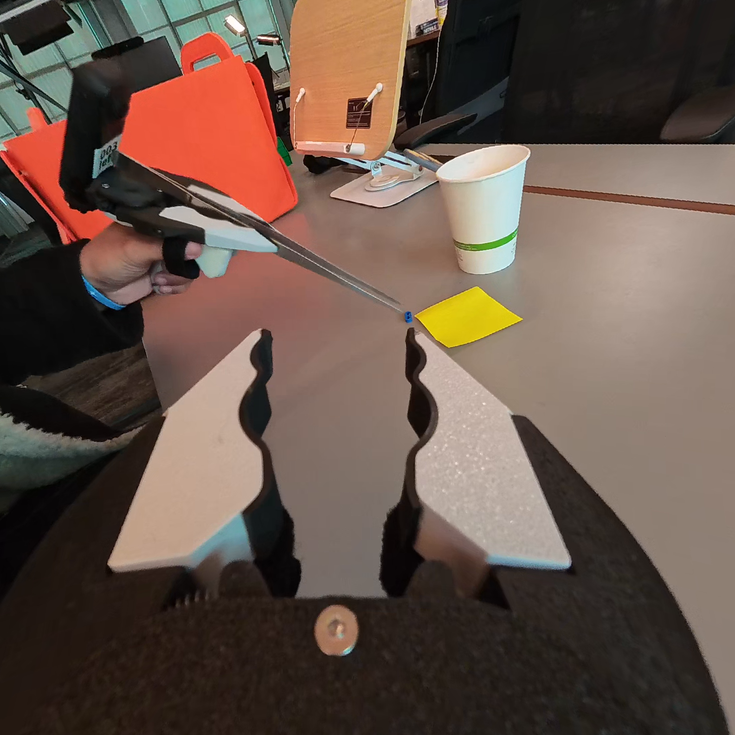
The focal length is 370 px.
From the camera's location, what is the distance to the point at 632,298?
1.148 feet

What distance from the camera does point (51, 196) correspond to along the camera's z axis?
536 mm

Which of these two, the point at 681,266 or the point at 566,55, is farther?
the point at 566,55

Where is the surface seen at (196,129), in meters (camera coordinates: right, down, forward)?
(-0.295, -0.406, 0.626)

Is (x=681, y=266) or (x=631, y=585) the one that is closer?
(x=631, y=585)

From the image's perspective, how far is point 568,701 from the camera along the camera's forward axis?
0.146 ft

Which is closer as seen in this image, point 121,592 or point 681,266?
point 121,592

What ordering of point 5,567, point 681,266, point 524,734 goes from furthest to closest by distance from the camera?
point 681,266, point 5,567, point 524,734

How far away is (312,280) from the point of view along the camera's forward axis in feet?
1.784

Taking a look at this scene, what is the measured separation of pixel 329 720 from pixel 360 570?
0.209m

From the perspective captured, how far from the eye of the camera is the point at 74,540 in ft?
0.200

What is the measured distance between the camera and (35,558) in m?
0.058

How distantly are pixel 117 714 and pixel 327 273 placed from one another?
35.5 cm

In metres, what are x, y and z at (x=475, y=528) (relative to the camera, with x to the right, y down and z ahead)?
(0.019, 0.029, 0.067)

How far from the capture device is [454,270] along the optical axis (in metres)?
0.465

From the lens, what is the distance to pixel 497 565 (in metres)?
0.063

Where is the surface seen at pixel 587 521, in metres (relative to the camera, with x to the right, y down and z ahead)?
(0.039, 0.028, 0.070)

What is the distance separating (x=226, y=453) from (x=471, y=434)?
0.182 feet

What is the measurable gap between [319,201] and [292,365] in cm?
55.3

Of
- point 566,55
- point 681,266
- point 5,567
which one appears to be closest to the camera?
point 5,567

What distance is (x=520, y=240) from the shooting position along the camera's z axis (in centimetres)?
47.5

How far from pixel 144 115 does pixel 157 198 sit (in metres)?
0.382
